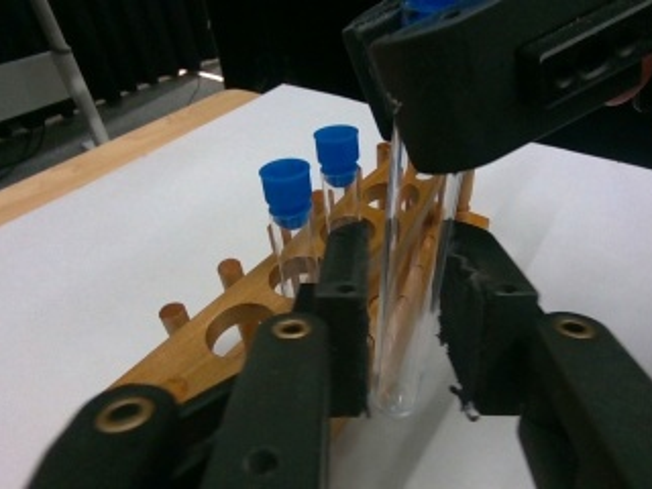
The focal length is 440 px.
Q: how far between the spot at (251, 286) and the spot at (45, 214)
Give it in inches.
A: Estimated: 11.0 in.
Q: Between the spot at (333, 45) and the spot at (68, 123), which is nearer the lens?
A: The spot at (333, 45) is nearer.
Q: How far off is the spot at (127, 269) from whoever took this picture (inches)?
A: Maybe 12.0 in.
Q: In this image, is the spot at (251, 286) over 8.5 in away from the camera? True or false?
A: false
Q: How much greater is the camera distance to the spot at (45, 214) than to the spot at (451, 100) (inches)?
A: That's about 11.7 in.
Q: What is the depth value of the spot at (9, 463) (inches)?
A: I'd estimate 8.2 in.
Q: How far is the spot at (333, 45) from the spot at (9, 463) (inches)?
A: ~47.0 in
